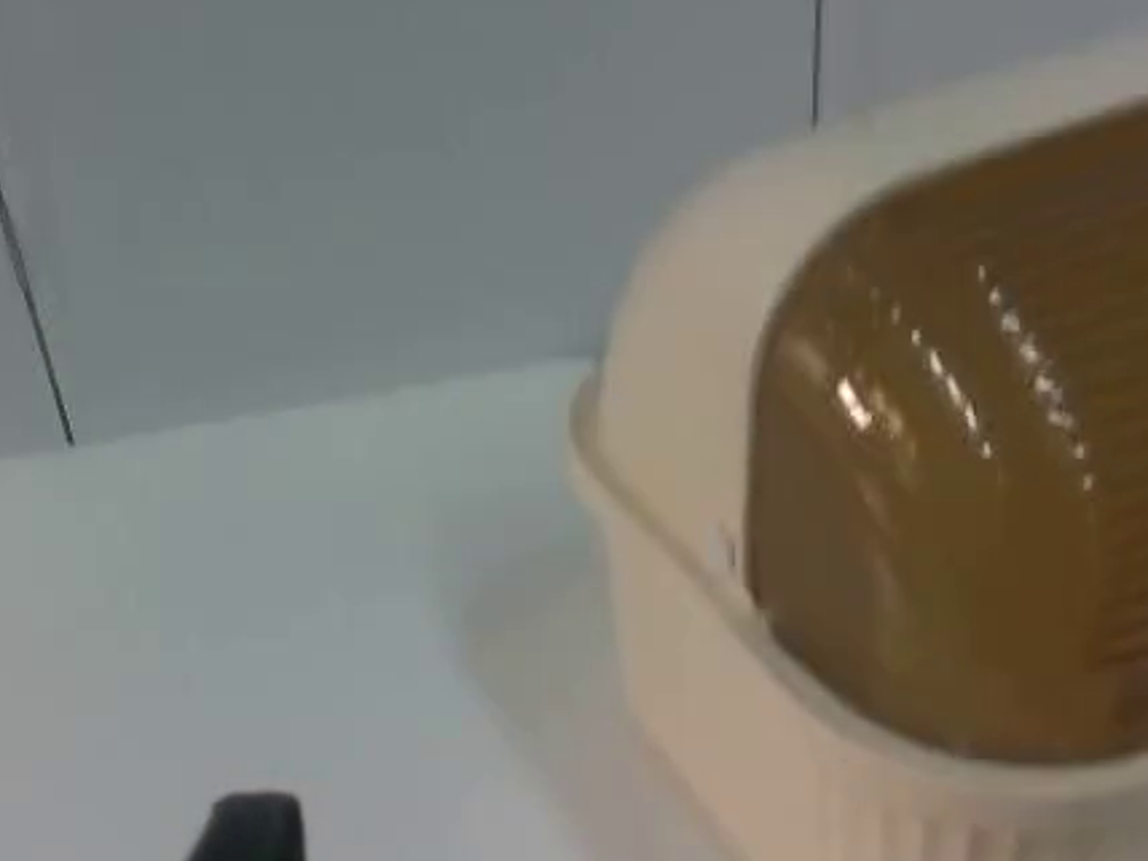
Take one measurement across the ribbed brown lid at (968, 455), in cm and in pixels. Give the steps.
Actual size ≈ 16.1 cm
Endpoints: (968, 164), (968, 752)
Size in pixels = 752 - 164 = 588 px
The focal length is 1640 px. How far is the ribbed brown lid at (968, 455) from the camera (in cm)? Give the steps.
Depth = focal length · actual size / size in pixels = 1640 · 16.1 / 588 = 44.9 cm
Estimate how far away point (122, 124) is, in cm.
76.7
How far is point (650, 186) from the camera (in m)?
0.826
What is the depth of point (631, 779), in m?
0.620
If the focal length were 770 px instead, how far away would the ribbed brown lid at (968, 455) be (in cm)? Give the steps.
Depth = focal length · actual size / size in pixels = 770 · 16.1 / 588 = 21.1 cm
